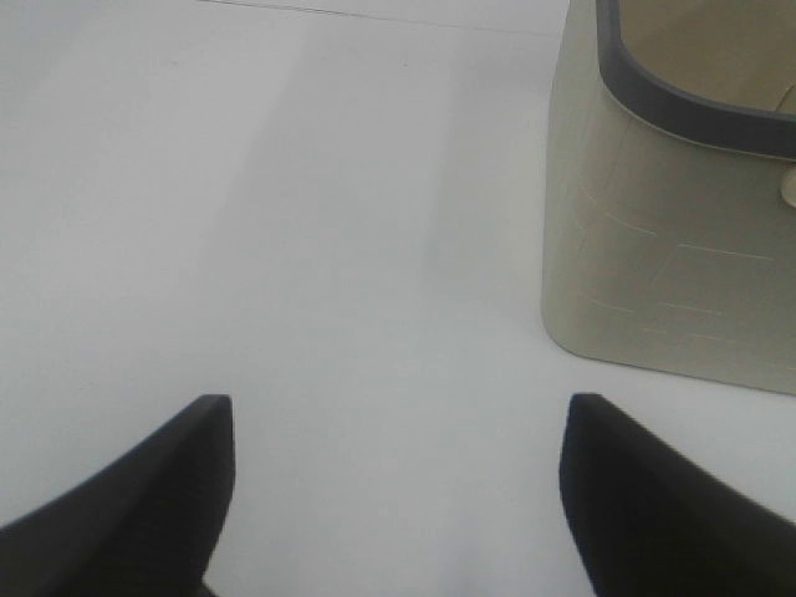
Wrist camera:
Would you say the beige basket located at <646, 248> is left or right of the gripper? right
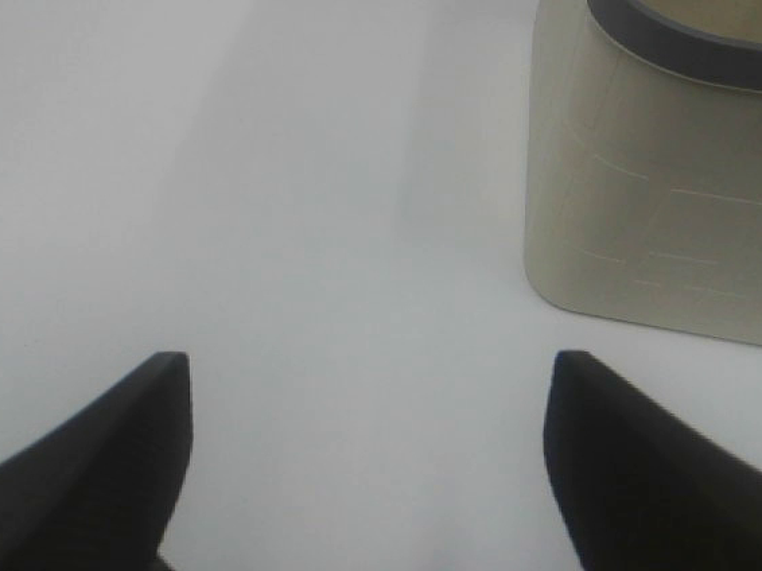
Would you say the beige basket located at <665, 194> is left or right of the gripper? right
